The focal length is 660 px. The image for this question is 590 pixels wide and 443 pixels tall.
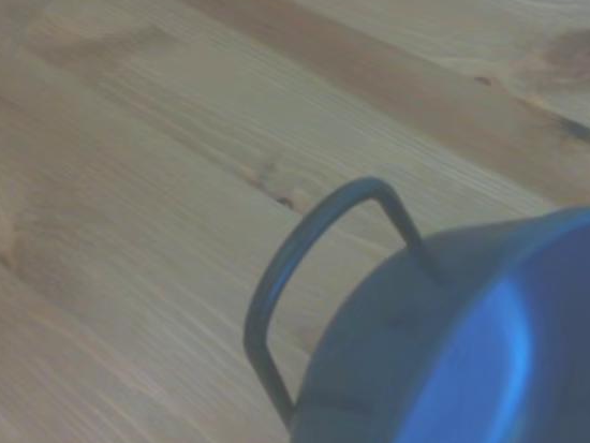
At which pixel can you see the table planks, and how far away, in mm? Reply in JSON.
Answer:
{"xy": [121, 172], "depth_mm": 314}

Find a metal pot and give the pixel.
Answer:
[282,280]

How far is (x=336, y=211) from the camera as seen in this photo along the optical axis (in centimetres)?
12.5

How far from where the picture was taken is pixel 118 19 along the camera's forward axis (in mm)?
360

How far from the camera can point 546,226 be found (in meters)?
0.128

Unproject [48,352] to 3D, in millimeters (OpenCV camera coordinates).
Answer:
(-104, 55, 282)

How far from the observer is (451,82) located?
0.292 meters

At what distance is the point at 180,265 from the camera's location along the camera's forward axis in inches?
11.21

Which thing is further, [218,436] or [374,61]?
[374,61]

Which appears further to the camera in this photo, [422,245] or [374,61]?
[374,61]

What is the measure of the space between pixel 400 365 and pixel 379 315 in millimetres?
20

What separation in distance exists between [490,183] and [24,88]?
0.245 m

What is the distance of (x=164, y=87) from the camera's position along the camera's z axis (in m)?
0.331

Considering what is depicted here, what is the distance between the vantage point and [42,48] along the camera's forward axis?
36.4cm

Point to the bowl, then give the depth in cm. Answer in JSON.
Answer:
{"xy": [496, 355], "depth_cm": 19.9}

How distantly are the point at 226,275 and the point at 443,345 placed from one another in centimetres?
17.1

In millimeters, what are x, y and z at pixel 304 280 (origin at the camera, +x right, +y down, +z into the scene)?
(4, 24, 269)

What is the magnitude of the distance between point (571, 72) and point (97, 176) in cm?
21.8

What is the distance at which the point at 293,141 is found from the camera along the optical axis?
29.9 centimetres
